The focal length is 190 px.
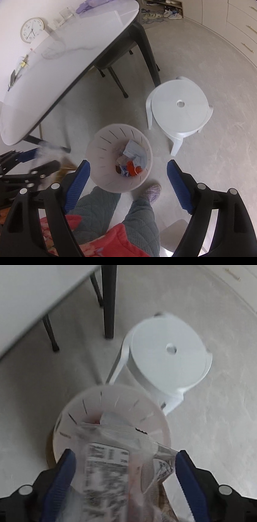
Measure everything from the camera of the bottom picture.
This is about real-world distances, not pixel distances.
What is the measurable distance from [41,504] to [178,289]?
5.211 ft

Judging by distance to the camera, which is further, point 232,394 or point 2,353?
point 232,394

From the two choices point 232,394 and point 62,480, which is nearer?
point 62,480

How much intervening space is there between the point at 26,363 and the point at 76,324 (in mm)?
376

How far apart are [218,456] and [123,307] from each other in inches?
43.48

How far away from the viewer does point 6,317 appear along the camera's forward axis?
6.84 inches

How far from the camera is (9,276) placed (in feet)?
0.64

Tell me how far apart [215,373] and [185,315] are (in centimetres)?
47.2

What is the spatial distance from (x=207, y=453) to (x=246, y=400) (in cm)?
49.9

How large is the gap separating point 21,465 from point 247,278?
2.20 metres

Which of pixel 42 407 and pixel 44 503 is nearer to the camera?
pixel 44 503

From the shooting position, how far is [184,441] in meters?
0.95

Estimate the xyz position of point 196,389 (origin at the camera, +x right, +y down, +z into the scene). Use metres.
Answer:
(0.403, -0.030, 1.048)

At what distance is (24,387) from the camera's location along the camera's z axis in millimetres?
887

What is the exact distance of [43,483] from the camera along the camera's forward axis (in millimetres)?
78

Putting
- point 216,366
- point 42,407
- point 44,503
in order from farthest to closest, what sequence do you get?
1. point 216,366
2. point 42,407
3. point 44,503

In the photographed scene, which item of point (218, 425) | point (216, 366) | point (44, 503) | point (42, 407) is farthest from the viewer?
point (216, 366)

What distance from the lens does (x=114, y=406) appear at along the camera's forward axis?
1.680 feet

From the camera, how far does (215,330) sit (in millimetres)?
1227

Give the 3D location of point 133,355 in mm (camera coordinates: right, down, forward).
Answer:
(16, -112, 544)

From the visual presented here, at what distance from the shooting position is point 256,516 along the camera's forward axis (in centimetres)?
5.8

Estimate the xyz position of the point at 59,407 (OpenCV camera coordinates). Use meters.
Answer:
(-0.350, 0.069, 0.893)

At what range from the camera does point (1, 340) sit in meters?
0.17
